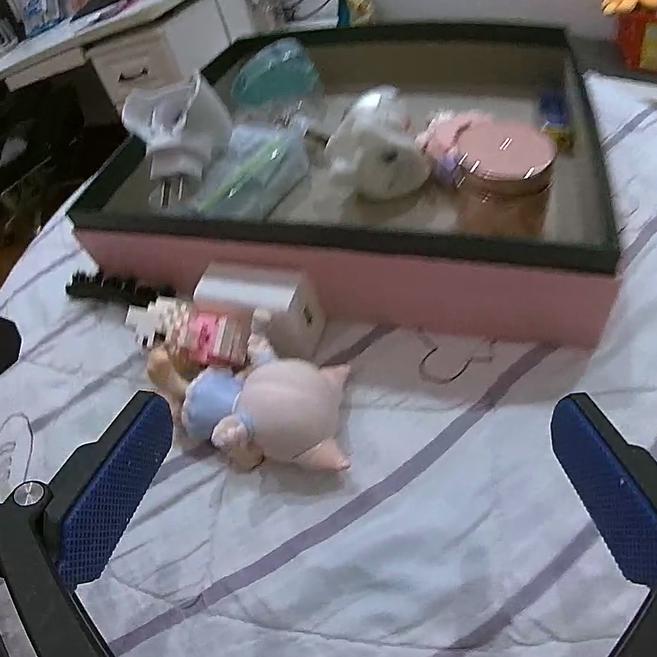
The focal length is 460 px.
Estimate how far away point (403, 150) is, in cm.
23.0
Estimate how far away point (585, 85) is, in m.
0.216
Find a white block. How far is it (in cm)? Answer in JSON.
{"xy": [287, 297], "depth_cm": 18.2}
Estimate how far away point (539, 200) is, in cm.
18.9
